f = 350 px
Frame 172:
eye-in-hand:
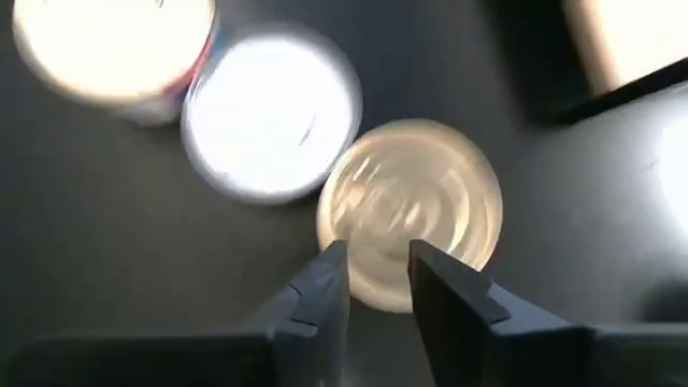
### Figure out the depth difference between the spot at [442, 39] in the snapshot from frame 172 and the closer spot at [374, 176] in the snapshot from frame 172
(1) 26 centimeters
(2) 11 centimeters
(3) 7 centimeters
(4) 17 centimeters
3

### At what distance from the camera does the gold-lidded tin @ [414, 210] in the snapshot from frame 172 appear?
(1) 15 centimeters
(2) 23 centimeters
1

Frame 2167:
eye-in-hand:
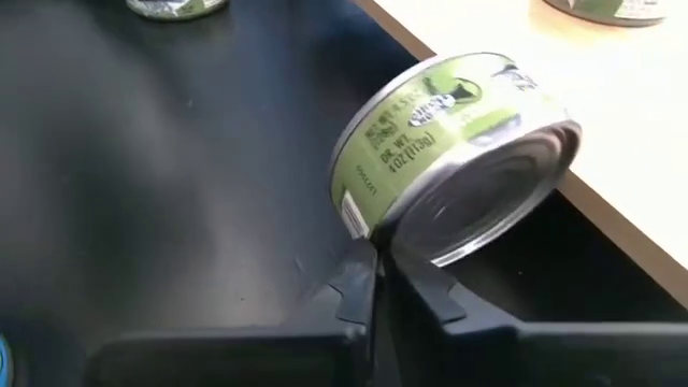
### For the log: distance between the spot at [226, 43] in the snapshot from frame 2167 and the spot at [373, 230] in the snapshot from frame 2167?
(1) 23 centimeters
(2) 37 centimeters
1

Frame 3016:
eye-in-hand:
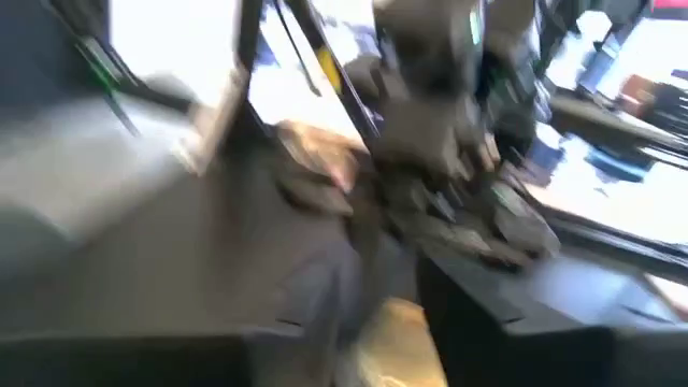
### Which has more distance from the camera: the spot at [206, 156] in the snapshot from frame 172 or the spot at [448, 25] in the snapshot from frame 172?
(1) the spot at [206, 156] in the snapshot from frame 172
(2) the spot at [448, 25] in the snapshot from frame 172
2

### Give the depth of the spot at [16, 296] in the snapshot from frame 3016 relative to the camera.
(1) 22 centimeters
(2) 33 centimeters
1

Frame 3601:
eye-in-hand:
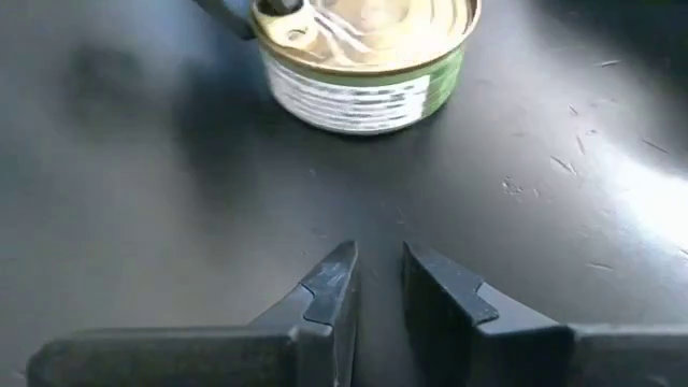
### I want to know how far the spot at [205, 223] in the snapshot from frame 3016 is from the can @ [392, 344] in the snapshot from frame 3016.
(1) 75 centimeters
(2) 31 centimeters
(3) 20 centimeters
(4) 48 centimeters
3

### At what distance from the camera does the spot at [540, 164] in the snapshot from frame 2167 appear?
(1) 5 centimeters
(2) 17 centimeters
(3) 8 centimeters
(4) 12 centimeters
4

